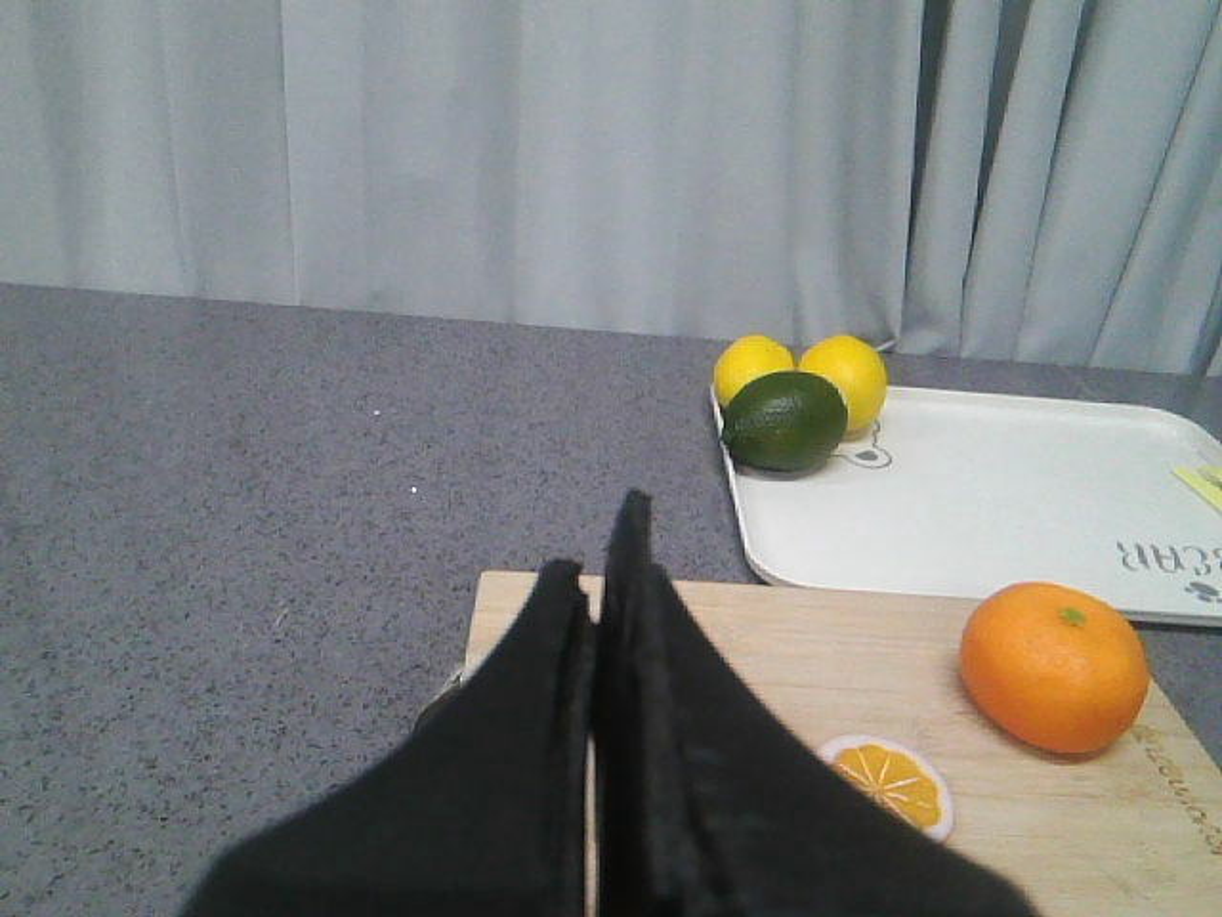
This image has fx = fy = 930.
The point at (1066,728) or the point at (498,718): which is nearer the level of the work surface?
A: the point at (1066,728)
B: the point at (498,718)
A

